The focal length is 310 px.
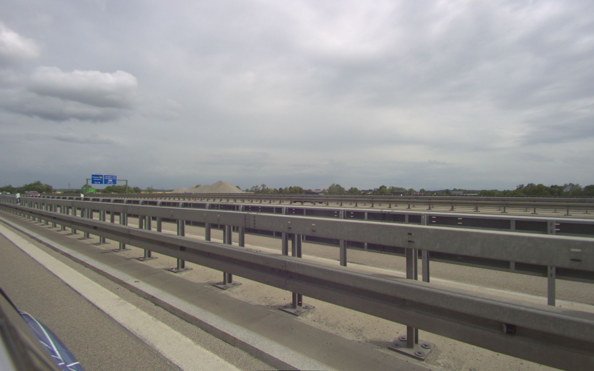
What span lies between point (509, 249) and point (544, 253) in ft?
2.21

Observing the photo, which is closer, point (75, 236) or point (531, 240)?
point (531, 240)

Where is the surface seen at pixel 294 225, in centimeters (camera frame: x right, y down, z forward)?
(9, 173, 1332)

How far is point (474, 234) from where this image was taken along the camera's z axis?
86.1 inches

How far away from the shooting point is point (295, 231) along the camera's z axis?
1159 cm

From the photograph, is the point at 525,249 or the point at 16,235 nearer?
the point at 525,249

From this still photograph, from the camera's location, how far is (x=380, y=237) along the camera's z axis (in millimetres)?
9989

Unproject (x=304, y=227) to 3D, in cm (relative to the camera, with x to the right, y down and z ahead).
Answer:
(49, 170, 1262)

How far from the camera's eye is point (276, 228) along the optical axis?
12299 millimetres

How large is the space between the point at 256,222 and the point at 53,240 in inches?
307

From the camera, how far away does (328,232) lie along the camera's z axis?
11.1 meters

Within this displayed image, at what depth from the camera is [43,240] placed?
907 cm

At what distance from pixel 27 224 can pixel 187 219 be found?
22.2ft

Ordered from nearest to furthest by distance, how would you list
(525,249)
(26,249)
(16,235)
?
(525,249)
(26,249)
(16,235)

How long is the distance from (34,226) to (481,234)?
16.2m

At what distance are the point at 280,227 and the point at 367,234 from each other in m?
3.80

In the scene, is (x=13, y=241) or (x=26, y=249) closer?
(x=26, y=249)

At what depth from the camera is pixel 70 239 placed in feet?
29.8

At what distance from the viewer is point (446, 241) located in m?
8.84

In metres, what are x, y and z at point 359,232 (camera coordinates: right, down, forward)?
(2.35, 1.65, 10.81)

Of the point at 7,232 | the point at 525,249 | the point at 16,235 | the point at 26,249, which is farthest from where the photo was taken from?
the point at 7,232

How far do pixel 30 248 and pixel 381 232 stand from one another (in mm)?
10319

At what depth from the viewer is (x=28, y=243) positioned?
8.98m
